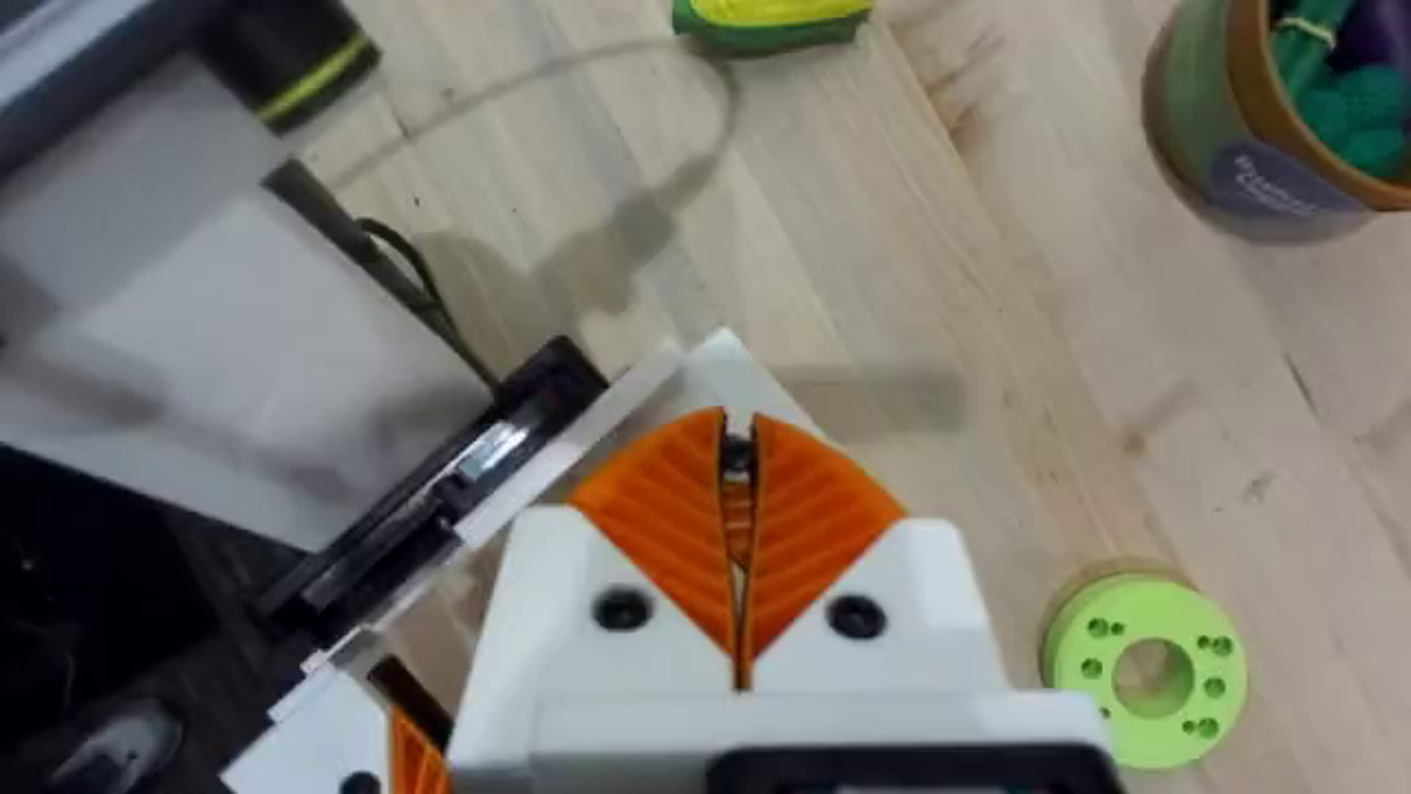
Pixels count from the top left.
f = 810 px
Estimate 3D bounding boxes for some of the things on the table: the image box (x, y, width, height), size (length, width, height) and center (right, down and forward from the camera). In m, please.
1. lime green plastic ring: [1041, 573, 207, 197]; [0.093, 0.077, 0.021]; [0.203, 0.122, 0.374] m

